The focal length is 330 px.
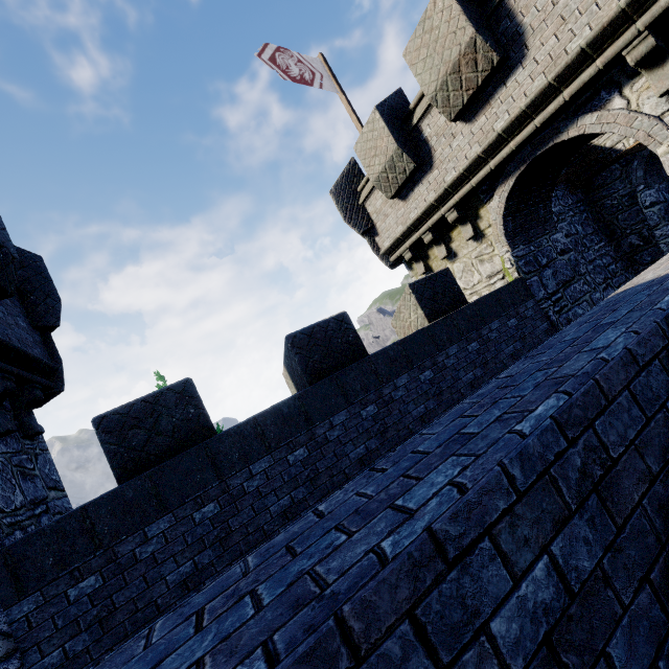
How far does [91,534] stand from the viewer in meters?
3.73

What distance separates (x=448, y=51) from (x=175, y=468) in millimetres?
8409

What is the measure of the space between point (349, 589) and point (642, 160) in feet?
51.6

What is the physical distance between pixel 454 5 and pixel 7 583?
1029 cm

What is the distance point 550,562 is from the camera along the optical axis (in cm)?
151

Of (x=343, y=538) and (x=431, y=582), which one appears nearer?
(x=431, y=582)

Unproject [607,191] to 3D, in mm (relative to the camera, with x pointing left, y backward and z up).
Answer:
(-10011, -12250, 5225)

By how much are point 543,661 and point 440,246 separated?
29.5 ft

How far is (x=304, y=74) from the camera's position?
405 inches

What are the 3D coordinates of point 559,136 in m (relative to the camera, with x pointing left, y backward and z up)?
(-4.14, -6.15, 3.64)

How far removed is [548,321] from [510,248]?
187 cm

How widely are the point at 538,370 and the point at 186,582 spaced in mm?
4418

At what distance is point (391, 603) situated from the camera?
1215 mm

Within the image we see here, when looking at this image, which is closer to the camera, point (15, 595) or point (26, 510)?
point (15, 595)

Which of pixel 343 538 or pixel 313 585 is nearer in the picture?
pixel 313 585

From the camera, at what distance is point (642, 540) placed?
5.73 ft

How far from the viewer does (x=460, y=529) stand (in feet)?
4.58

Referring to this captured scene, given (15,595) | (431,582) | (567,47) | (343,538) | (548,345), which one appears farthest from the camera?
(567,47)

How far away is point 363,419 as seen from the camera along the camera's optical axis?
5277mm

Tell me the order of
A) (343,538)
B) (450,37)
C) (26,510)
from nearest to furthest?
(343,538) → (26,510) → (450,37)

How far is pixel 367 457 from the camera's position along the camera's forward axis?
512 cm

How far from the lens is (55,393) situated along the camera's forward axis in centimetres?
671

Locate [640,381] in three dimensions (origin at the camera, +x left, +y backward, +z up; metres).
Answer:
(-1.95, -2.13, -0.30)
